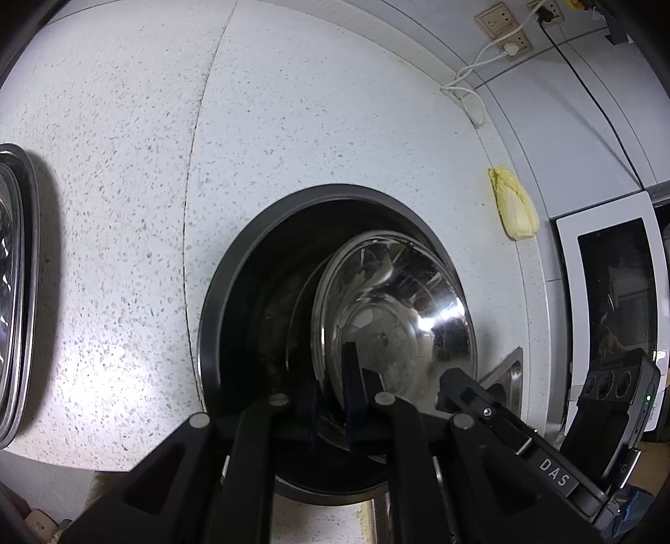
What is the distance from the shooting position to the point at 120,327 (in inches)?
4.08

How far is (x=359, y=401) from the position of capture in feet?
0.26

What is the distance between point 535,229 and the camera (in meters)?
0.36

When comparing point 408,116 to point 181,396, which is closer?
point 181,396

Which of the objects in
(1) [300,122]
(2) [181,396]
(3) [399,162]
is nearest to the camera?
(2) [181,396]

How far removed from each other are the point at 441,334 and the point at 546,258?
17.17 inches

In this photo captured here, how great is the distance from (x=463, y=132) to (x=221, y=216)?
1.607 feet

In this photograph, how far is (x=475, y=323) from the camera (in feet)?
0.90

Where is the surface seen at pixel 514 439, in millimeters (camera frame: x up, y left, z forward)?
(-77, -88, 81)

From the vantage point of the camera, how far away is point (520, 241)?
425 mm

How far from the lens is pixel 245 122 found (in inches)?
6.41

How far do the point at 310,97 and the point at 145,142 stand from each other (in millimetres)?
156

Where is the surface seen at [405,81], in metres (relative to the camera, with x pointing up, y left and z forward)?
(0.329, -0.124, 0.318)

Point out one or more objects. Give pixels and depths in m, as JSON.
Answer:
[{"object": "dark pan", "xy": [235, 293], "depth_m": 0.099}]

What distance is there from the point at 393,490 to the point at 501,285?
39.0 centimetres

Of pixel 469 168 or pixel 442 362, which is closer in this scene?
pixel 442 362

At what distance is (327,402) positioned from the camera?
99 millimetres

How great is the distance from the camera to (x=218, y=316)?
9.3cm
